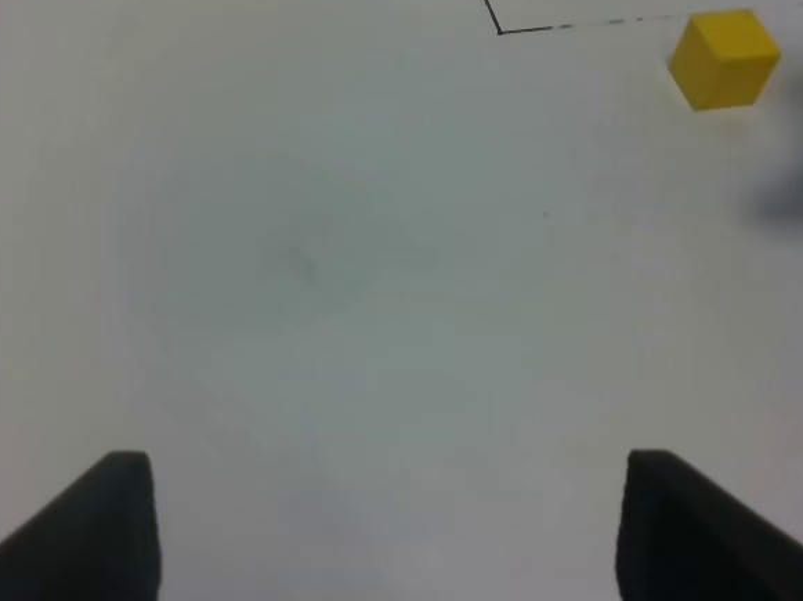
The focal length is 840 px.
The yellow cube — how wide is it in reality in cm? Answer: Looks like 6.0 cm.
